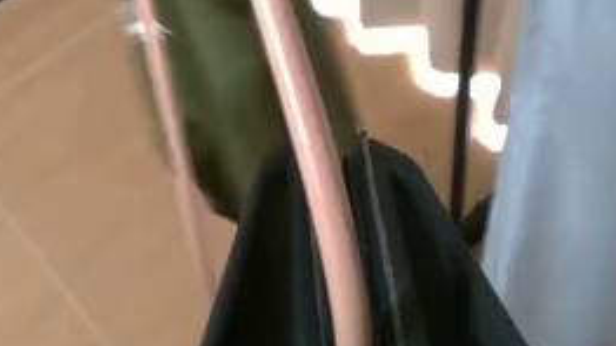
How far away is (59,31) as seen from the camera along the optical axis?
1.650 metres

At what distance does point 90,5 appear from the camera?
1.668m

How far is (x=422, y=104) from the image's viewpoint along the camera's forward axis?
1442mm

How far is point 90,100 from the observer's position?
1.541 meters

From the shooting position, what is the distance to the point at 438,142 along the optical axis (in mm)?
1395

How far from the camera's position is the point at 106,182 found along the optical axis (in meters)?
1.433

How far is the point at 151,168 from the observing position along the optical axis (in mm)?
1436

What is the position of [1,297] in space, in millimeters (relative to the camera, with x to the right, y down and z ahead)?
(-547, 222, 1346)

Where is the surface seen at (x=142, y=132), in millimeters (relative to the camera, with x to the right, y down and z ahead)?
(-321, -78, 1486)

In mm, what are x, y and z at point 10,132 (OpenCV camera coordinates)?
(-604, -82, 1541)

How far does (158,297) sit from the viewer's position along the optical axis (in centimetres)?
129.1

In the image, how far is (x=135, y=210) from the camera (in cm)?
139.0
